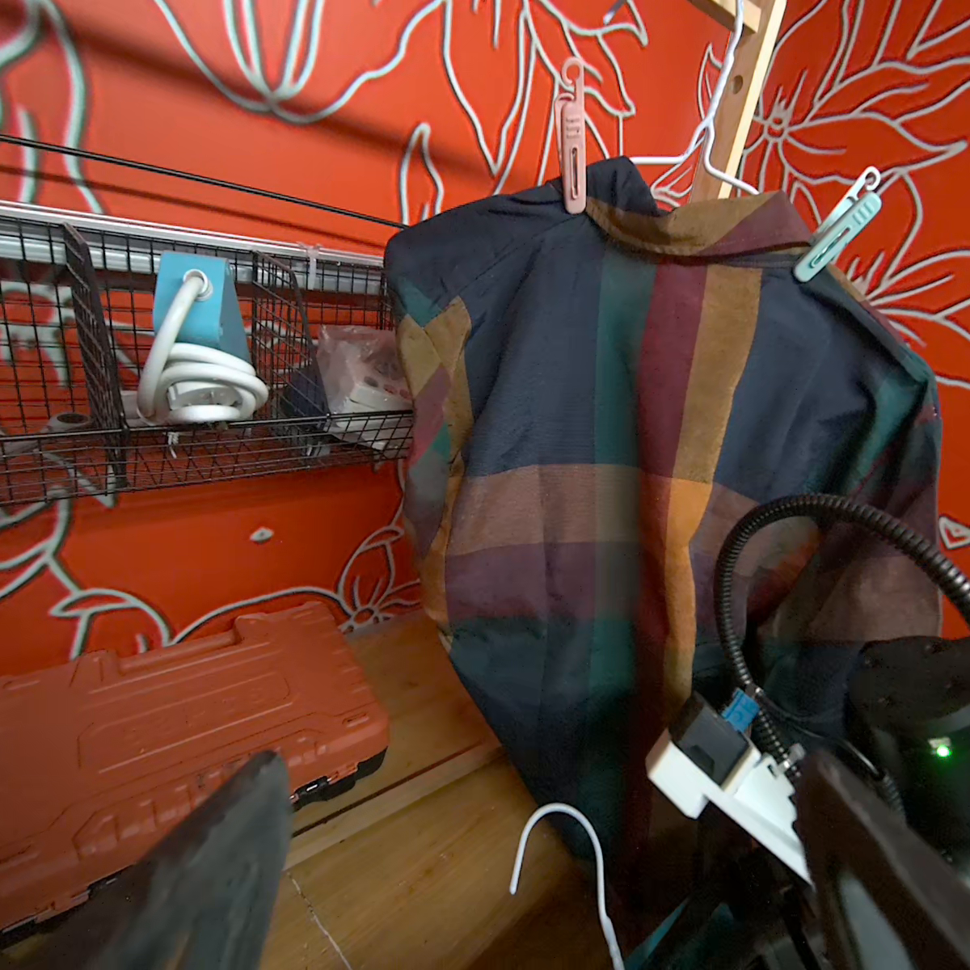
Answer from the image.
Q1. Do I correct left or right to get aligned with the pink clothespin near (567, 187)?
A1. right

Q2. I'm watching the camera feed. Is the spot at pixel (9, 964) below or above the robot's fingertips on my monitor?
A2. below

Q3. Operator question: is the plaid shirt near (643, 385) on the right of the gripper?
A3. yes

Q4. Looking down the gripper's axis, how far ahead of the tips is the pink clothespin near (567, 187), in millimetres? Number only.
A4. 309

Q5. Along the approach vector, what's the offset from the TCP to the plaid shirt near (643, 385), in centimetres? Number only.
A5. 28.0

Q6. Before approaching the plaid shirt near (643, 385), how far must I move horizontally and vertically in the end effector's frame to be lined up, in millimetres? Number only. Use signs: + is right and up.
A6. (63, -28)

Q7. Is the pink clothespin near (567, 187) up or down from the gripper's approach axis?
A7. up

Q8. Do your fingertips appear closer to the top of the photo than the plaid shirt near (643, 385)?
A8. no

